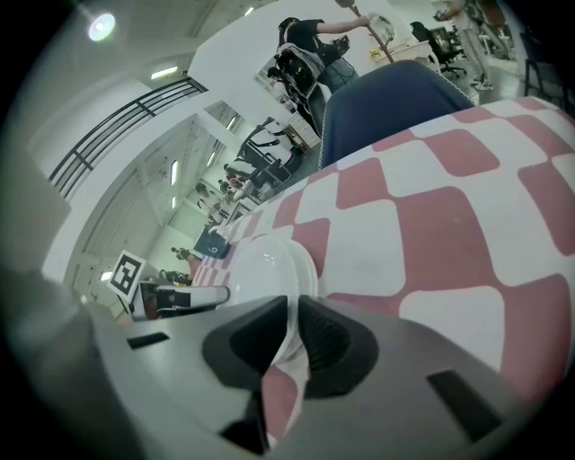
The range from the camera to point x=338, y=164 is two hundred fifteen millimetres.
The distance from the camera to point x=270, y=218 is two hundred eighty-seven millimetres.
From the camera's viewpoint, the farther of point x=225, y=252 and point x=252, y=270 is point x=225, y=252.
Point x=375, y=230 sits one hundred fifteen millimetres from the camera.
Comparing how far point x=394, y=129 and point x=383, y=156 are from the camera, the nearer is point x=383, y=156.
The Euclidean distance from point x=375, y=230 to point x=383, y=156 measures one hundred fourteen millimetres.
As the crow flies, point x=252, y=270 to point x=394, y=129 is four hundred eight millimetres.
